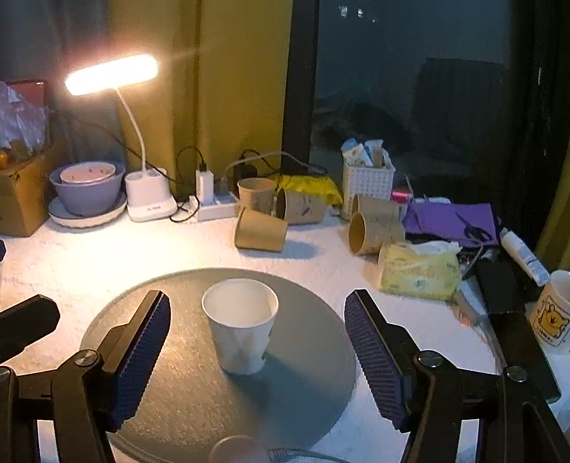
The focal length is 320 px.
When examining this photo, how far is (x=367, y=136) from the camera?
793 millimetres

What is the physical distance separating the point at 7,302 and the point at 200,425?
335 mm

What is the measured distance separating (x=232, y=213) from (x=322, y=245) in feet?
0.657

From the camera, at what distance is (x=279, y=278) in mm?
473

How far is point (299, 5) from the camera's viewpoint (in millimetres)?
571

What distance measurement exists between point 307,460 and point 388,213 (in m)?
0.448

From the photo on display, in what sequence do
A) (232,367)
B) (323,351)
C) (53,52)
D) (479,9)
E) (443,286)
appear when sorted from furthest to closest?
(479,9) > (53,52) > (443,286) > (323,351) > (232,367)

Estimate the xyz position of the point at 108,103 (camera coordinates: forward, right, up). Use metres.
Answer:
(0.551, -0.362, 0.261)

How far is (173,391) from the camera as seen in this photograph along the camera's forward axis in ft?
0.924

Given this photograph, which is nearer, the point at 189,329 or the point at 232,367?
the point at 232,367

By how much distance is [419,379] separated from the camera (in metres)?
0.074

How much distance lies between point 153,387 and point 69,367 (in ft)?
0.854

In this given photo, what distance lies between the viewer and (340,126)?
2.478 ft

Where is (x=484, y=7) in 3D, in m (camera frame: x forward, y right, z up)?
(0.708, 0.681, 0.707)

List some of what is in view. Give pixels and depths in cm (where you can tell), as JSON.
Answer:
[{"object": "lit lamp", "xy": [112, 74], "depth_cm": 40.4}, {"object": "white cup", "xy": [241, 325]}, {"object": "round mat", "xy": [314, 395], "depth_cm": 29.6}, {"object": "bench", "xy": [95, 254], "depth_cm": 47.5}]

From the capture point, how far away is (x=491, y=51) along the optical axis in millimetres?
793

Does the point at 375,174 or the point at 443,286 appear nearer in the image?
the point at 443,286

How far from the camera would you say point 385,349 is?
3.32 inches
